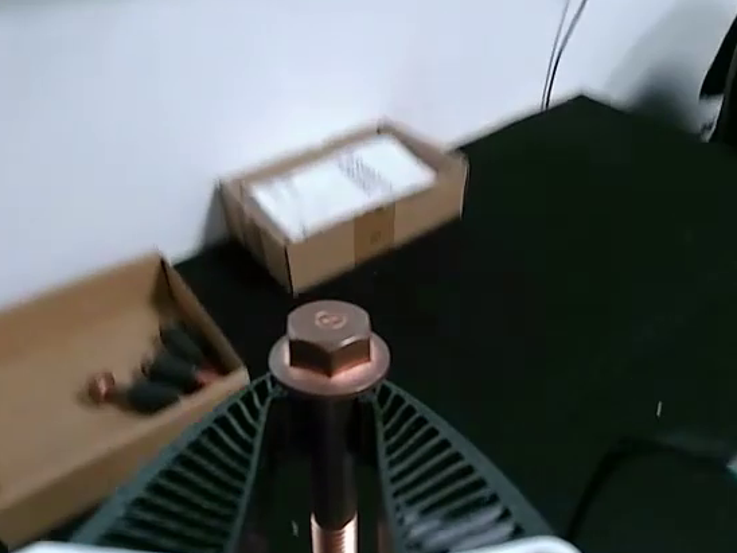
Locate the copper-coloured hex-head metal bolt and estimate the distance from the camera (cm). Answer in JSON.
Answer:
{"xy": [331, 468], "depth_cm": 12.5}

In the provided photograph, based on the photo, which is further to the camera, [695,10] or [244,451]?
[695,10]

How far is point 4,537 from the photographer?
31.7cm

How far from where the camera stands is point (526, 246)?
20.11 inches

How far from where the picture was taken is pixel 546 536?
0.08 m

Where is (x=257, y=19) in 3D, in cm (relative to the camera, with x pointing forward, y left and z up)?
(45.6, 8.2, 18.9)

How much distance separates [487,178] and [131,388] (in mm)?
380

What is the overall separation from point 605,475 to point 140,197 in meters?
0.38

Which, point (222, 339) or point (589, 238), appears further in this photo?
point (589, 238)

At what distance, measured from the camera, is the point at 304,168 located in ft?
1.78

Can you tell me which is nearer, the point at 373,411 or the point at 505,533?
the point at 505,533

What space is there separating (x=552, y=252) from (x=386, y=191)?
0.481 ft

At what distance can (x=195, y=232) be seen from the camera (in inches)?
20.29

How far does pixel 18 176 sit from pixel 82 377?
139 mm

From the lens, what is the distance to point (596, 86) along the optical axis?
765 mm

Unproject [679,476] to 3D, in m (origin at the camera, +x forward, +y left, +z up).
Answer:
(0.344, -0.178, -0.115)

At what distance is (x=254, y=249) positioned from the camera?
1.635 ft

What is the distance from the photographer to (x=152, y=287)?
46.0 centimetres
